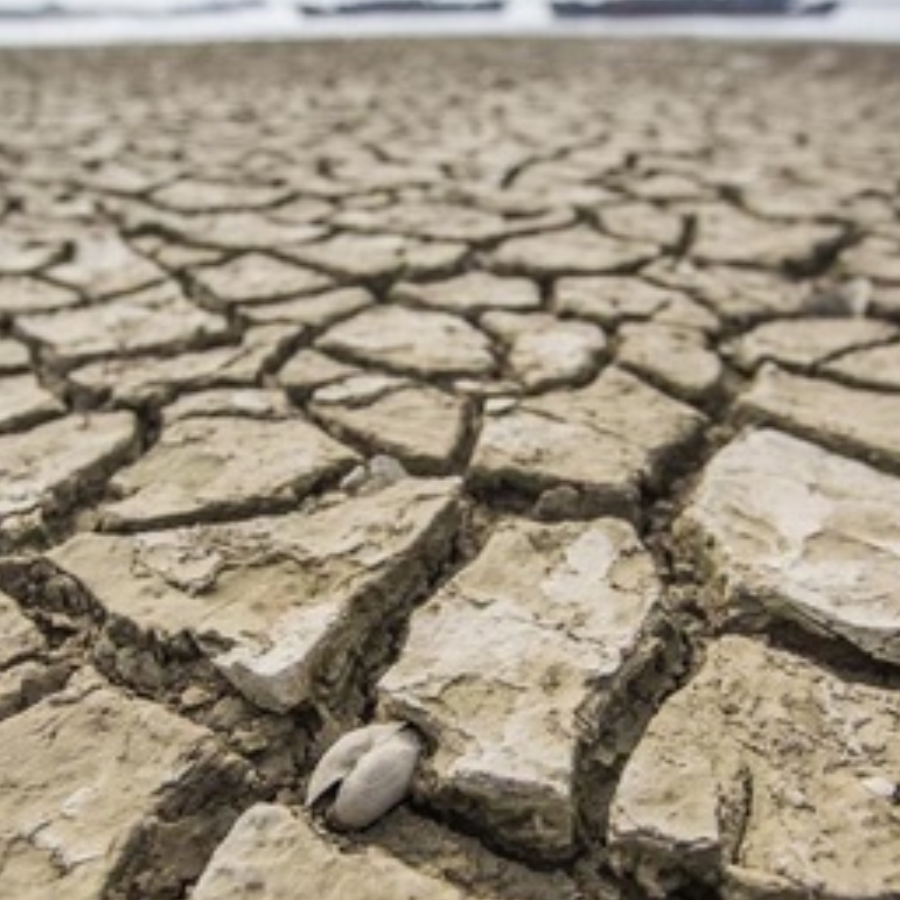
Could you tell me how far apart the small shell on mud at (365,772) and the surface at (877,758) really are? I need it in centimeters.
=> ~24.3 centimeters.
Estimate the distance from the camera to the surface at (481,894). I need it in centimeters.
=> ~47.9 centimeters.
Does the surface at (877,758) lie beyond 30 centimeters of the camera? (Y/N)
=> Y.
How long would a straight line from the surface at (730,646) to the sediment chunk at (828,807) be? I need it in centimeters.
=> ~11.8 centimeters.
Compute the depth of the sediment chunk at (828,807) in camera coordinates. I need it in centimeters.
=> ~50.3 centimeters.
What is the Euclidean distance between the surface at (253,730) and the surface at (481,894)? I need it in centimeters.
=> ~14.4 centimeters.
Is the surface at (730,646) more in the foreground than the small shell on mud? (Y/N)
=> N.
